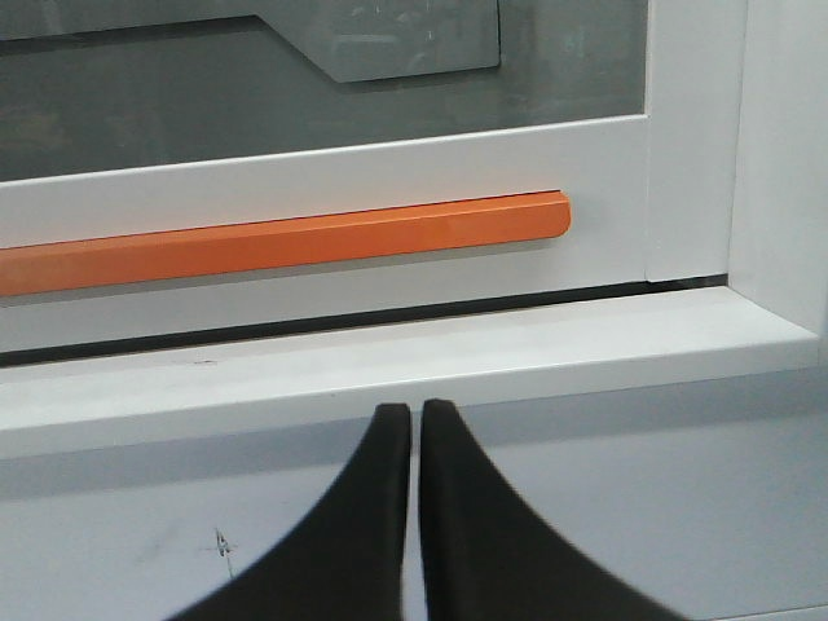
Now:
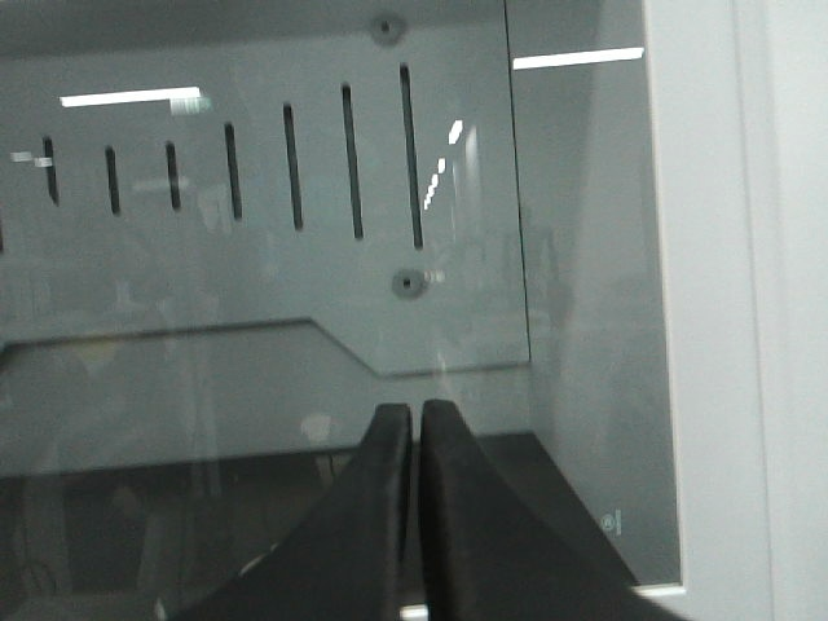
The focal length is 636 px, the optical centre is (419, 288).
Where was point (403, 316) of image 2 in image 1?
[362, 8]
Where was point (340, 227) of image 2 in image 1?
out of view
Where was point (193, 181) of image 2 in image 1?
out of view
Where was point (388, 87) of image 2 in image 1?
out of view
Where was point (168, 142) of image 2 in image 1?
out of view
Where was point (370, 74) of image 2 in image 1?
out of view
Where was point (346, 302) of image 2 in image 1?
out of view
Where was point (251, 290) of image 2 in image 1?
out of view
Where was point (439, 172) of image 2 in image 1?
out of view
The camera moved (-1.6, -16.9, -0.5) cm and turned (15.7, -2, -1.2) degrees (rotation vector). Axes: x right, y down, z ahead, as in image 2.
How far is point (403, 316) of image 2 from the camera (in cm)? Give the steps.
Match in image 1: (362, 8)
Lens distortion: small
With the camera's turn undone = (362, 8) rotated by (-15.7, 2, 1.2) degrees = (392, 198)
Disparity in y = 198 − 316 = -118 px
Pixels from centre = 198 − 288 = -90 px
Depth = (focal length × move down − pixels from centre × move ahead) / disparity = (636 × (-16.9) − (-90) × (-0.5)) / (-118) = (-10748.4 − 45) / (-118) = -10793.4 / (-118) = 91.5 cm
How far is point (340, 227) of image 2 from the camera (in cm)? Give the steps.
Match in image 1: out of view, so can't triangulate
Estimated depth ≈ 122.1 cm
